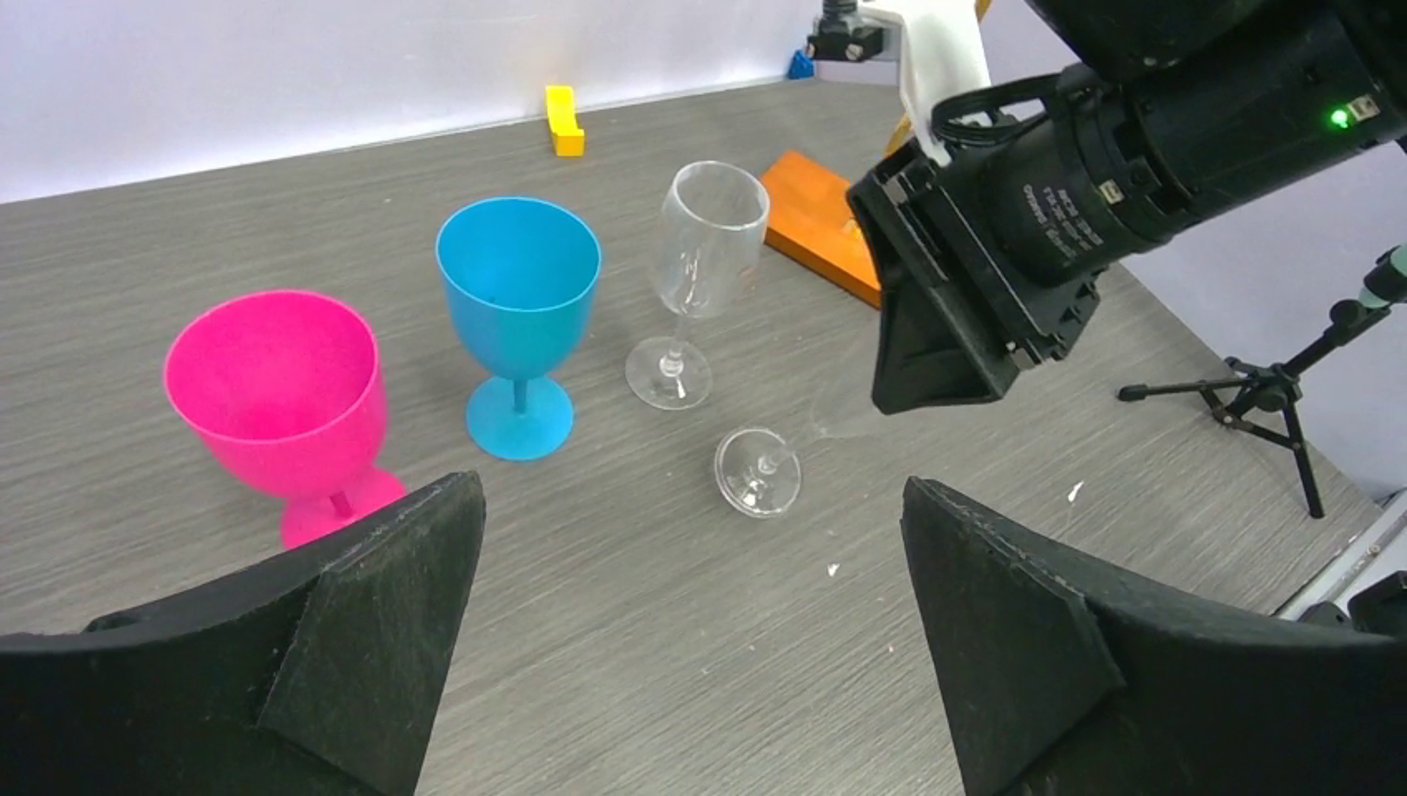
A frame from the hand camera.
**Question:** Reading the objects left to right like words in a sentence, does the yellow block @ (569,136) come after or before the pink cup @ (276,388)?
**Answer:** after

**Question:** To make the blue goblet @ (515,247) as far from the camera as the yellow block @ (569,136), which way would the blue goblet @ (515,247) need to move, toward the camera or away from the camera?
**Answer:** away from the camera

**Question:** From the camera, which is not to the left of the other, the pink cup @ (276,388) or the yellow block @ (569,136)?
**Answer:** the yellow block

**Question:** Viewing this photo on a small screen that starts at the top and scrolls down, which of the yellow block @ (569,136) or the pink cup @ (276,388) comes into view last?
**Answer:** the pink cup

